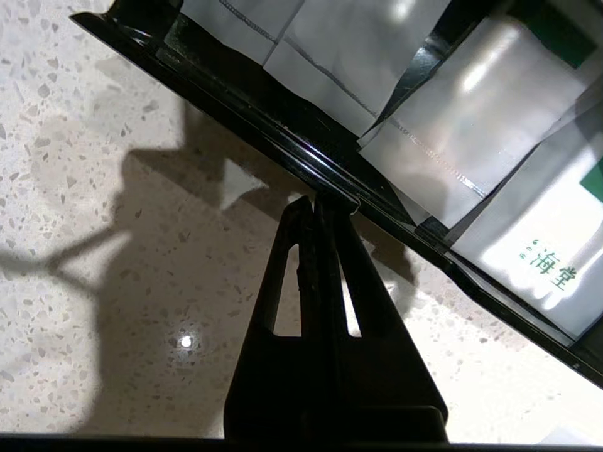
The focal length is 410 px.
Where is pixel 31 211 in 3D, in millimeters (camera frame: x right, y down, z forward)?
(-112, -6, 163)

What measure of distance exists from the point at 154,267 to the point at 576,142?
162 mm

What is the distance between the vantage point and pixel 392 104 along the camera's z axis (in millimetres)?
133

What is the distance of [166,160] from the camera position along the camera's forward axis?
0.523ft

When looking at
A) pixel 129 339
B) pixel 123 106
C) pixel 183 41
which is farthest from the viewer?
pixel 129 339

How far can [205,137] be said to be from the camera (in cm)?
15.8

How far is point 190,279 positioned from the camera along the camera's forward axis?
0.576ft

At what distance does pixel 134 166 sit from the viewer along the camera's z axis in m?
0.16

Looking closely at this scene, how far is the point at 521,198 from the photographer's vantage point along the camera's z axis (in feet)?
0.47

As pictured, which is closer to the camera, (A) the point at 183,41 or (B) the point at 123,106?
(A) the point at 183,41

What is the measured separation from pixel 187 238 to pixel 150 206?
2.0cm

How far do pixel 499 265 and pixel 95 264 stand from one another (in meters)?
0.16

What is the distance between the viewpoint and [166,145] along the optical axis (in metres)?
0.16

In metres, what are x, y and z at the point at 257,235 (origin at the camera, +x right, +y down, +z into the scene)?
(-0.019, 0.004, 0.171)

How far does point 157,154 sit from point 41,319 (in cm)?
9.6

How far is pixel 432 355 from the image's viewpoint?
7.67 inches

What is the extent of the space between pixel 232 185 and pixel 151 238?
0.04m

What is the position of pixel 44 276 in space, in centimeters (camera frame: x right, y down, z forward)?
(-11.3, 2.2, 17.2)

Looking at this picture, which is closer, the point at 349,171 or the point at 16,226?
the point at 349,171

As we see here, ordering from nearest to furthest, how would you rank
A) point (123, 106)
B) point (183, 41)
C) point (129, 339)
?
1. point (183, 41)
2. point (123, 106)
3. point (129, 339)

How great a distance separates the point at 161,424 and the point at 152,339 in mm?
50

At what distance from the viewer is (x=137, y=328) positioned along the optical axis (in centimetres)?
18.2
